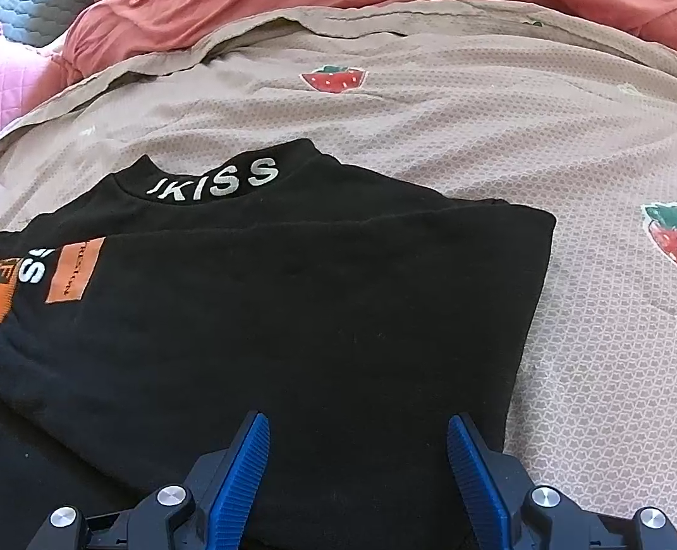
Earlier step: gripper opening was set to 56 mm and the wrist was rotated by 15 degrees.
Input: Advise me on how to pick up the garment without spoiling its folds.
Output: Grip through all the folded layers together, lift slowly, and support it from underneath if you can so that it doesn't unfold.
Input: Find the distance between the beige bed sheet near x=645, y=351 and the camera. (Unit: mm)
Output: 125
Input: how far is it the beige bed sheet near x=645, y=351 to the point at x=308, y=447
(Unit: mm)
Output: 146
Input: Depth estimate for the point at x=345, y=236, please. (Unit: mm)
Output: 181
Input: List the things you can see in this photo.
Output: A folded black garment with white letters and orange details, a beige fabric with a strawberry print, some coral and pink fabric behind it, and two blue gripper fingers.
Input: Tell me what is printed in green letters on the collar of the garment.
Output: The letters on the collar are white rather than green, and the readable part says "KISS".
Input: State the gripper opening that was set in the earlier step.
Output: The gripper opening was set to 56 mm.
